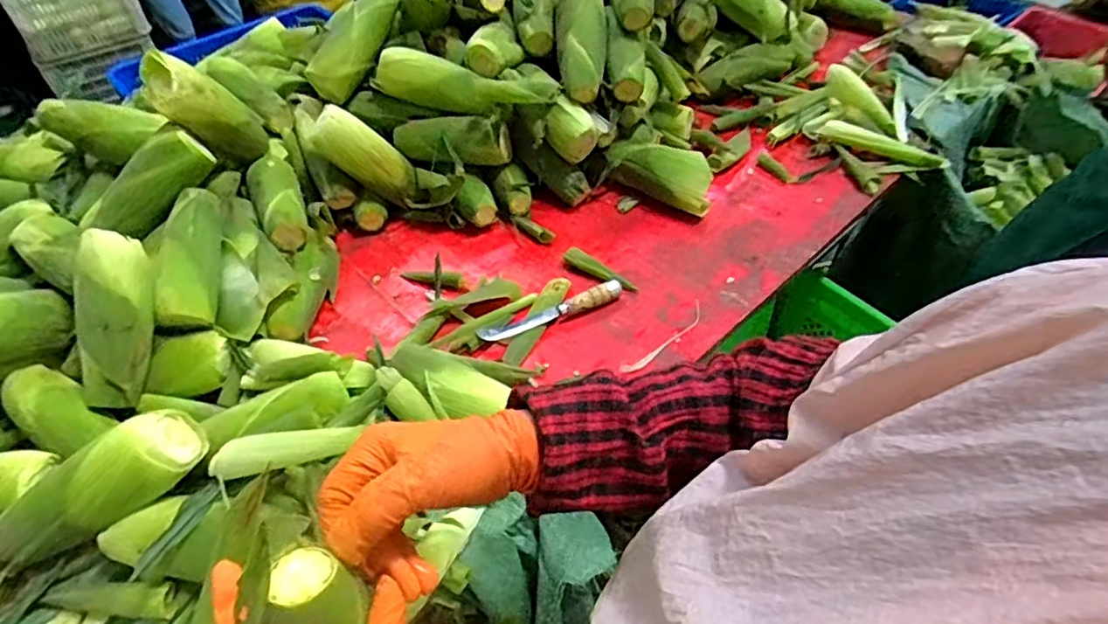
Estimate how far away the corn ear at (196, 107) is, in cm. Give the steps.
Edges: (140, 64), (266, 152)
Physical size parallel to the image plane ~ 20.2 cm
Size in pixels = sqrt((266 - 140)**2 + (152 - 64)**2) = 154 px
Focal length ~ 610 px
Distance from the camera = focal length * physical size / size in pixels = 610 * 20.2 / 154 = 80.0 cm
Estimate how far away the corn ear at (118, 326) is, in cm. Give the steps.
Edges: (102, 229), (108, 400)
Physical size parallel to the image plane ~ 18.9 cm
Size in pixels = sqrt((108 - 102)**2 + (400 - 229)**2) = 171 px
Distance from the camera = focal length * physical size / size in pixels = 610 * 18.9 / 171 = 67.4 cm
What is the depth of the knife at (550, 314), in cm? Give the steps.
Edges: (483, 341), (622, 286)
Physical size parallel to the image plane ~ 19.5 cm
Size in pixels = sqrt((622 - 483)**2 + (341 - 286)**2) = 149 px
Distance from the camera = focal length * physical size / size in pixels = 610 * 19.5 / 149 = 79.8 cm
